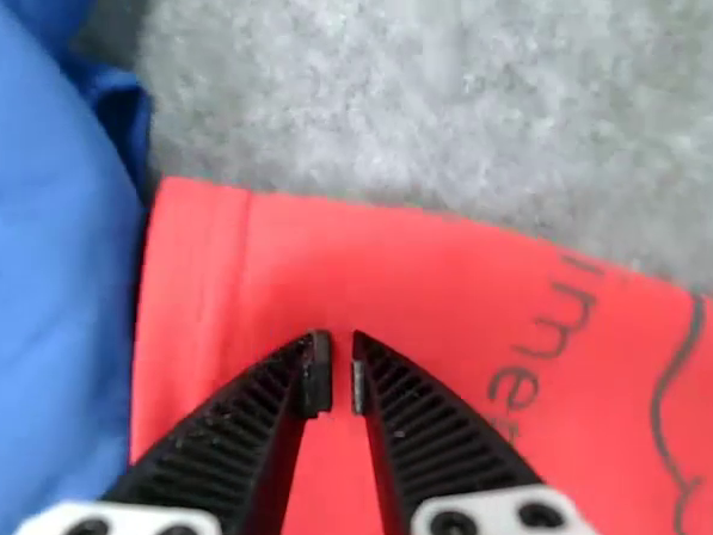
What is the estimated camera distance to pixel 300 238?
0.381ft

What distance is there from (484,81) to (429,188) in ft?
0.080

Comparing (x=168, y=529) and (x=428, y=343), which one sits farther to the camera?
(x=428, y=343)

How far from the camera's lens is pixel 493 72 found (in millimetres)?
112

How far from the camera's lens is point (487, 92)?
0.370 feet

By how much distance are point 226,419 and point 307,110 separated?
63mm

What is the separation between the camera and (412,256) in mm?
119

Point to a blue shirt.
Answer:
[44, 277]

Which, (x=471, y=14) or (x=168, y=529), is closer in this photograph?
(x=168, y=529)

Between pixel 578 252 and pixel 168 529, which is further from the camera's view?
pixel 578 252

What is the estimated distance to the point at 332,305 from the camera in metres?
0.121

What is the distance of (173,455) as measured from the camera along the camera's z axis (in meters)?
0.089

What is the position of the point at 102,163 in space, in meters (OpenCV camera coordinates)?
(-0.041, -0.017, 0.087)

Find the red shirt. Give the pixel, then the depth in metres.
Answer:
[461,337], 0.124 metres

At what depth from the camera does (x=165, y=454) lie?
8.9cm

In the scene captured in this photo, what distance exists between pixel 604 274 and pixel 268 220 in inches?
2.96

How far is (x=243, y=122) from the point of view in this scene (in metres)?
0.113

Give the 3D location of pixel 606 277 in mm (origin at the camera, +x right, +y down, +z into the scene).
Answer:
(55, 2, 122)

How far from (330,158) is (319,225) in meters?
0.014
